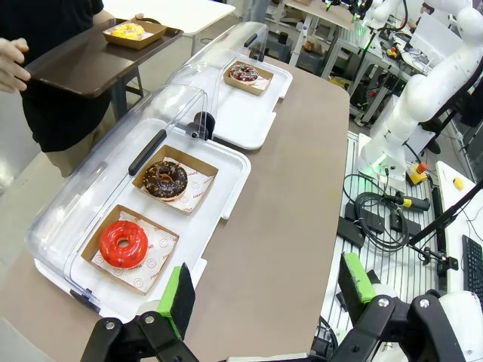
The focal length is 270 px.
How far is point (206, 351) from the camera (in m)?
0.410
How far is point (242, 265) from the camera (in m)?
0.520
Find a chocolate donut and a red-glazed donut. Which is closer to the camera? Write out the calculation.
Chocolate donut: at (164, 180), depth ≈ 55.7 cm
Red-glazed donut: at (126, 256), depth ≈ 44.0 cm
Depths: 44.0 < 55.7
Answer: red-glazed donut
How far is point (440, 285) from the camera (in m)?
0.726
